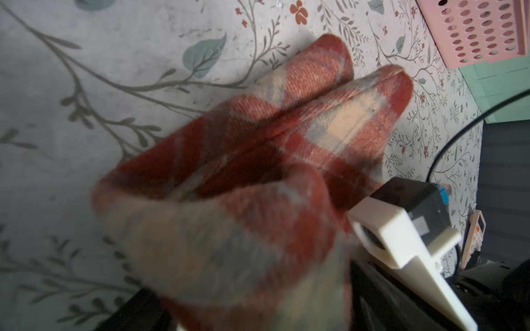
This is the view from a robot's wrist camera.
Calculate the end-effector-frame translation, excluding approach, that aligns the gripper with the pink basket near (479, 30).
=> right: 0.289 m and up: 0.127 m
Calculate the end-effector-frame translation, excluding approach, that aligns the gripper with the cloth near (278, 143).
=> right: 0.007 m and up: 0.054 m
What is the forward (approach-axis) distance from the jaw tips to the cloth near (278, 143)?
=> about 0.030 m
